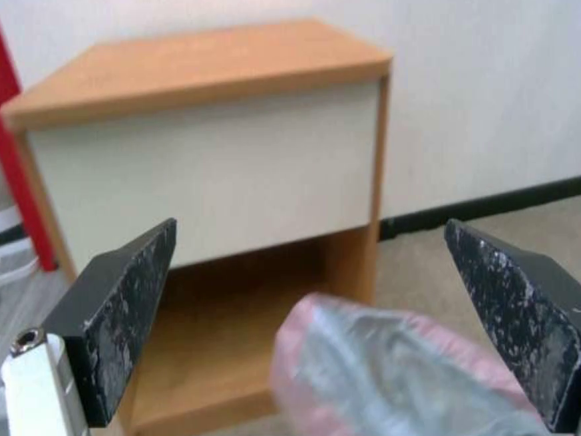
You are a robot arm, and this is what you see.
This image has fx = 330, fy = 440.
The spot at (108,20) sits 0.55 meters from the camera.
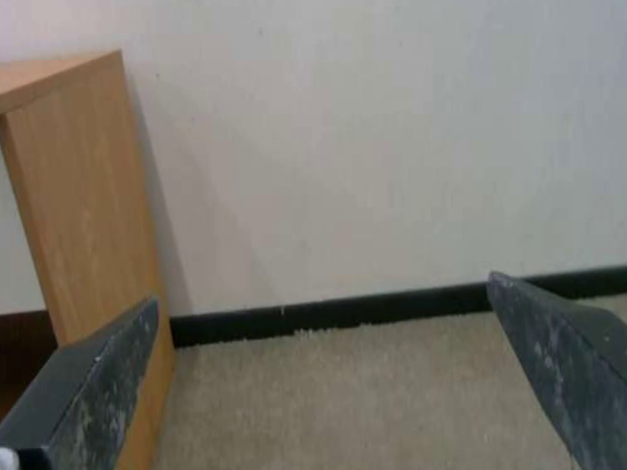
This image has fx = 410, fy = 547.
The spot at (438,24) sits 0.68 meters from the camera.
